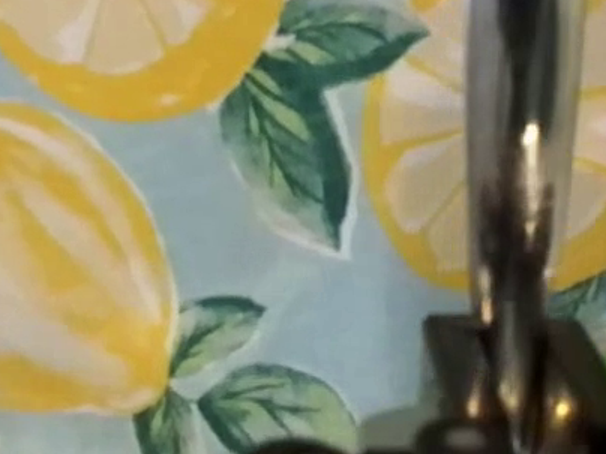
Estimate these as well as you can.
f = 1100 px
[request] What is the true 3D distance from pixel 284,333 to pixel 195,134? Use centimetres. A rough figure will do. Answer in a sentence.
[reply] The distance is about 5 centimeters.
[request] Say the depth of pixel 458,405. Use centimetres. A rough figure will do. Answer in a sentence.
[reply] I'd say 14 centimeters.
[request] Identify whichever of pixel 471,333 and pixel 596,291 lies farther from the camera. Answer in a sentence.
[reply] Pixel 596,291 is the more distant one.
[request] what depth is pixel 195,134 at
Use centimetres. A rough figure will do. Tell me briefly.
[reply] Roughly 26 centimeters.
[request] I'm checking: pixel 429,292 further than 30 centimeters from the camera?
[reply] nope
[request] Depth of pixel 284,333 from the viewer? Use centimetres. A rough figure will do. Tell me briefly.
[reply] Approximately 26 centimeters.
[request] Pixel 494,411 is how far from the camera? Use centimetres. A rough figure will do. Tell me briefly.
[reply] Close to 14 centimeters.
